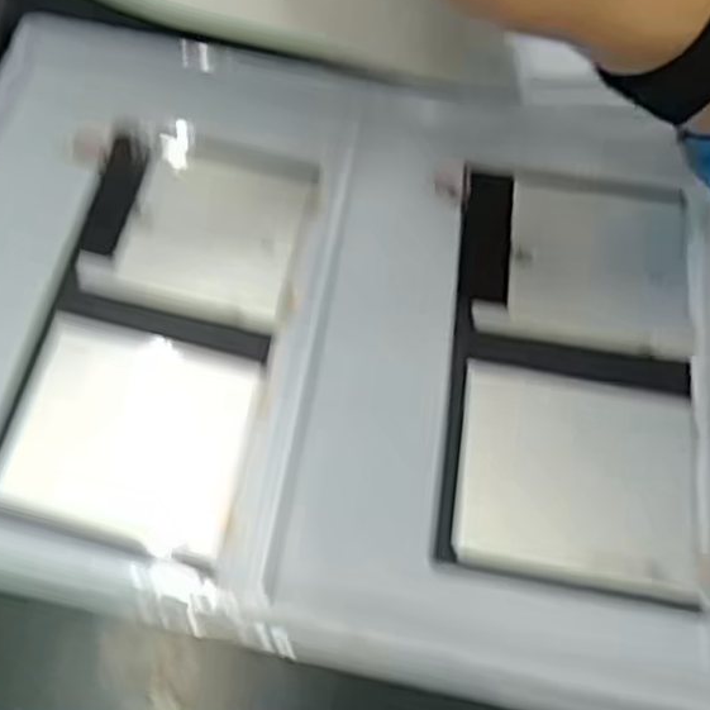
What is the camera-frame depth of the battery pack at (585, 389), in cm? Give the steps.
Opposite edges: (602, 184), (571, 589)
Physical span across the view ≈ 15.7 cm
Span in the image = √((602 − 571)² + (589 − 184)²) = 406 px
Focal length ≈ 960 px
Depth = focal length × physical span / span in the image = 960 × 15.7 / 406 = 37.1 cm
